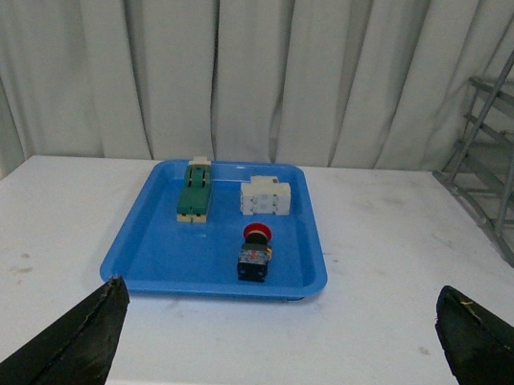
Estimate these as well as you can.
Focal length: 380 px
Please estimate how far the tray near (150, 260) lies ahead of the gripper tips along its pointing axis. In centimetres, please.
32.1cm.
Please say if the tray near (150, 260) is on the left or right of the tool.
left
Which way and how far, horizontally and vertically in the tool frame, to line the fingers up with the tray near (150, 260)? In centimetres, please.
12.8cm left and 24.8cm down.
